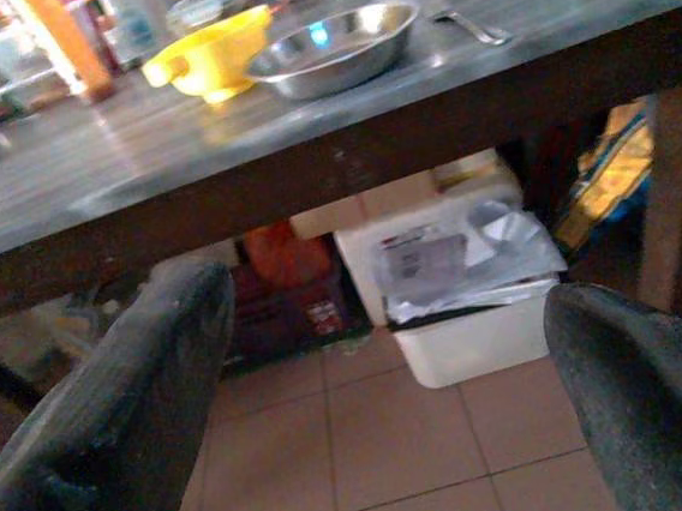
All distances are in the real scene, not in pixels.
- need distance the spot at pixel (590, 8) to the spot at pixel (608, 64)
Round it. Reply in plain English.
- The spot at pixel (590, 8) and the spot at pixel (608, 64) sit about 2 inches from each other.
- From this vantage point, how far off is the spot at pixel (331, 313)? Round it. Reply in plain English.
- Looking through the camera, the spot at pixel (331, 313) is about 43 inches away.
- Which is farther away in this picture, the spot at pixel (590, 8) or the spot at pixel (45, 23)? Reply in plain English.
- Between the spot at pixel (590, 8) and the spot at pixel (45, 23), the greater distance from the camera belongs to the spot at pixel (45, 23).
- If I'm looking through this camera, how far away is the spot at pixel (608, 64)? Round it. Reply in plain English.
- In camera coordinates, the spot at pixel (608, 64) has a depth of 15 inches.
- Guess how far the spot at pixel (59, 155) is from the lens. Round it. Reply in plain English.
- The distance from the camera to the spot at pixel (59, 155) is 21 inches.
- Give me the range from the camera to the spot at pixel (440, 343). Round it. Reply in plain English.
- The depth of the spot at pixel (440, 343) is 35 inches.
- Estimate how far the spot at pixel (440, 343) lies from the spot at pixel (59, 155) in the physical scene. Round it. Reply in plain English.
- As the crow flies, the spot at pixel (59, 155) to the spot at pixel (440, 343) is 26 inches.
